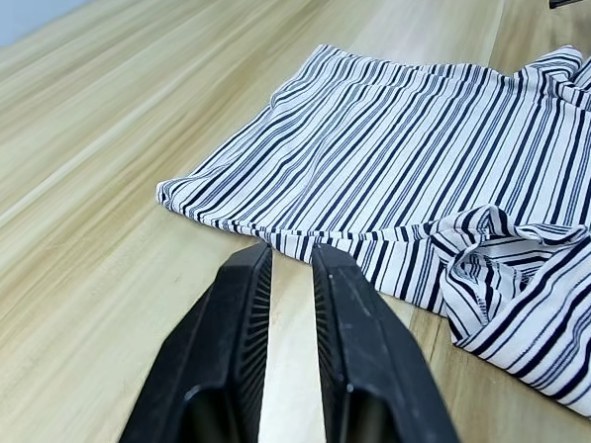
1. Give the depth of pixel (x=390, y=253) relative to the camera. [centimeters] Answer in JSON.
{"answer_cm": 19.5}
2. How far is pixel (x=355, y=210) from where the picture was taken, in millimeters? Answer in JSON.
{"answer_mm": 231}
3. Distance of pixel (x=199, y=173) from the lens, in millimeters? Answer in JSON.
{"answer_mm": 283}
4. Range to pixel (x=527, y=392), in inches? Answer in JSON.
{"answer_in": 5.7}
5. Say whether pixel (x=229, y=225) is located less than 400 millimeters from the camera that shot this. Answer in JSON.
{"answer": true}
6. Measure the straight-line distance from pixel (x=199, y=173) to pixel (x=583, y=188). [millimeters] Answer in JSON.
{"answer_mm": 310}
